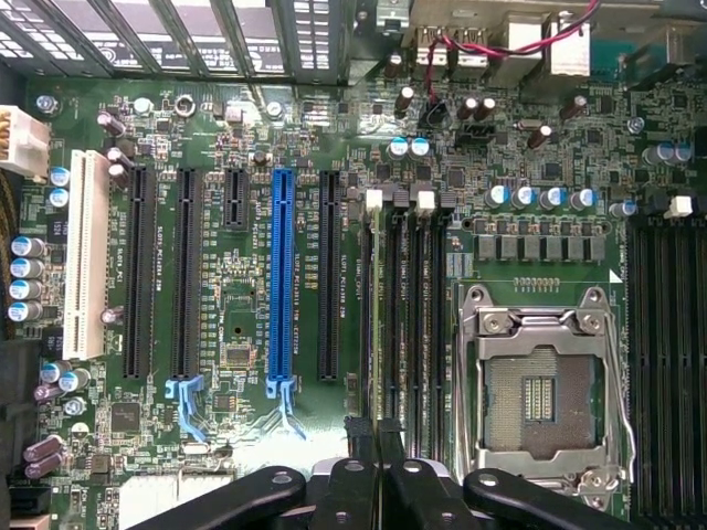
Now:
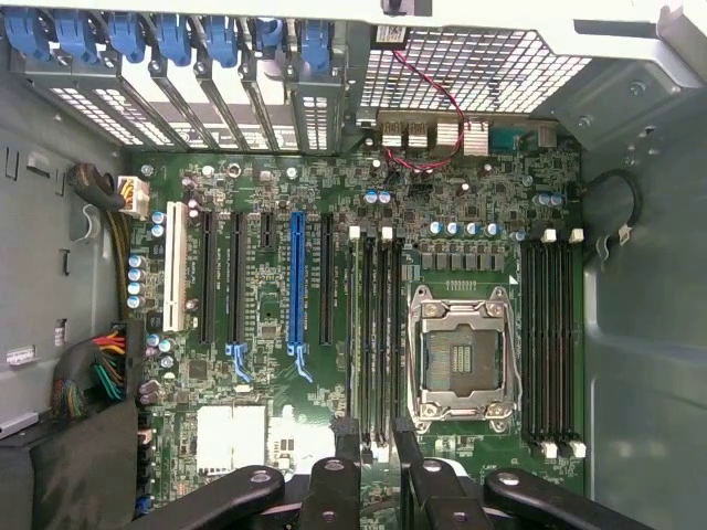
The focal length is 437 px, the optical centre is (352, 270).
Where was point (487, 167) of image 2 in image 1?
[580, 100]
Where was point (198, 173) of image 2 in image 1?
[128, 110]
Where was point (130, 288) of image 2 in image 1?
[13, 290]
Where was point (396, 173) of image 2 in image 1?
[439, 107]
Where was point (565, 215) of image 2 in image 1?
[691, 179]
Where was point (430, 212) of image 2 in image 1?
[488, 172]
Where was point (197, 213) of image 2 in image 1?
[122, 170]
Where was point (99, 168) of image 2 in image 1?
out of view
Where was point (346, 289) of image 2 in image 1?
[359, 291]
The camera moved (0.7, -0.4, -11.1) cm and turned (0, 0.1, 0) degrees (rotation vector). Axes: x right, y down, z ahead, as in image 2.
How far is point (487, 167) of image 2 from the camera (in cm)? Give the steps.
In image 1: (580, 100)
Lens distortion: small
With the camera's turn undone = (580, 100) rotated by (0, -0.1, 0) degrees = (579, 100)
Disparity in x = 579 - 487 = 92 px
Pixels from centre = 579 - 352 = 227 px
Depth = (focal length × move right - pixels from centre × move ahead) / disparity = (437 × 0.7 - 227 × (-11.1)) / 92 = (305.9 - (-2519.7)) / 92 = 2825.6 / 92 = 30.7 cm
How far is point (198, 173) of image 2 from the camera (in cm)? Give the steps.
In image 1: (128, 110)
Lens distortion: small
With the camera's turn undone = (128, 110) rotated by (0, -0.1, 0) degrees = (127, 110)
Disparity in x = 127 - 198 = -71 px
Pixels from centre = 127 - 352 = -225 px
Depth = (focal length × move right - pixels from centre × move ahead) / disparity = (437 × 0.7 - (-225) × (-11.1)) / (-71) = (305.9 - 2497.5) / (-71) = -2191.6 / (-71) = 30.9 cm
